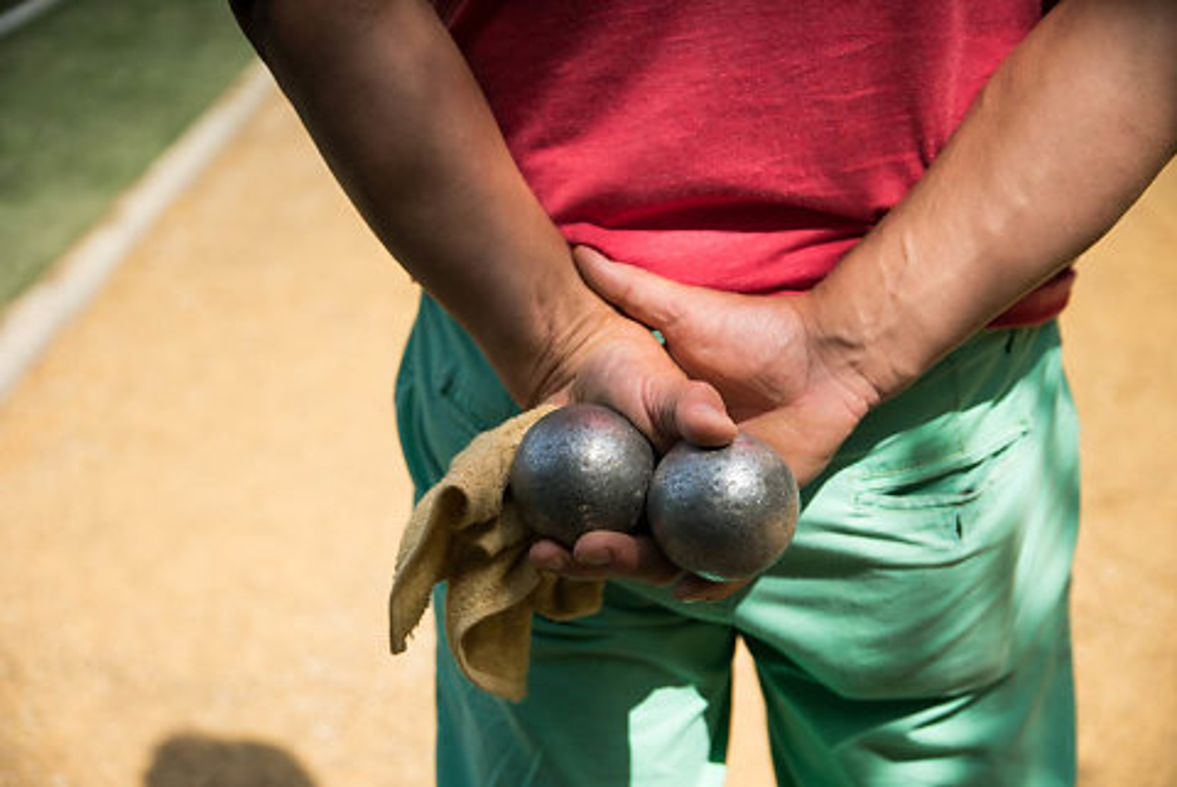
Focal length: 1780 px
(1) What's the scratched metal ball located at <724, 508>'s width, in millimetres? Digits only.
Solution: 74
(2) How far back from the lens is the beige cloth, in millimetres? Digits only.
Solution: 932
